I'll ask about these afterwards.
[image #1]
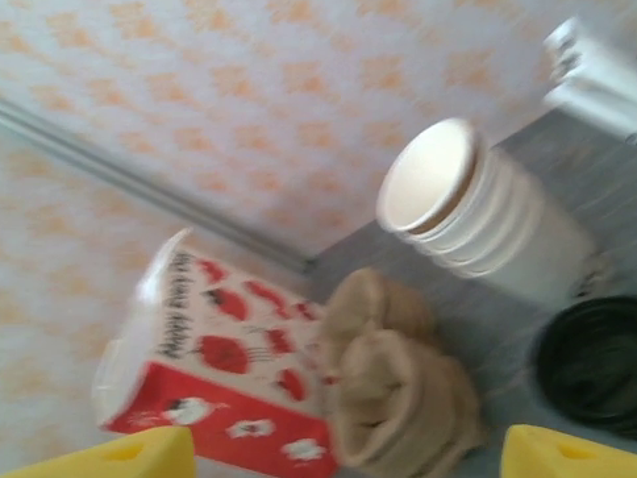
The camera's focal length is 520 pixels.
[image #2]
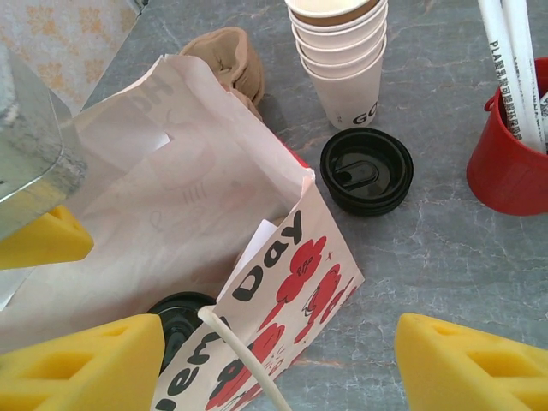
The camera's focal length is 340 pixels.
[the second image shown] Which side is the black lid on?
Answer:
right
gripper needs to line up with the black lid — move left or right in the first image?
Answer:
right
